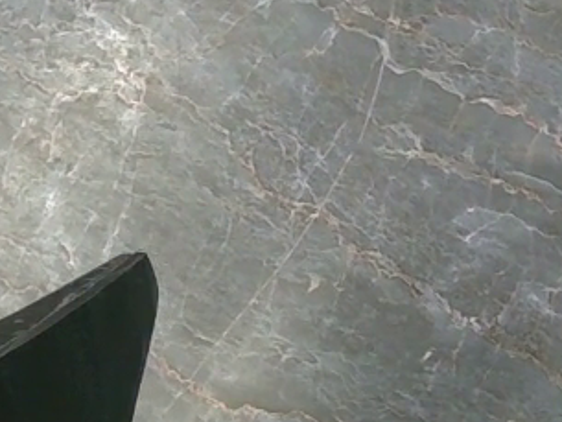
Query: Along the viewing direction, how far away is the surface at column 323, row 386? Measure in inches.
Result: 9.4 inches.
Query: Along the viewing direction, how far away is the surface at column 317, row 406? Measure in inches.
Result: 9.4 inches.
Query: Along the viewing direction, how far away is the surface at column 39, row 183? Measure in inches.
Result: 9.8 inches.
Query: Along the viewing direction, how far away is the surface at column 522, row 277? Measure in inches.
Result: 9.1 inches.
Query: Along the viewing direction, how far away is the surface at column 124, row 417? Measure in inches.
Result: 5.4 inches.
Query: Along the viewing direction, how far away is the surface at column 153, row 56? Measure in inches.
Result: 9.6 inches.
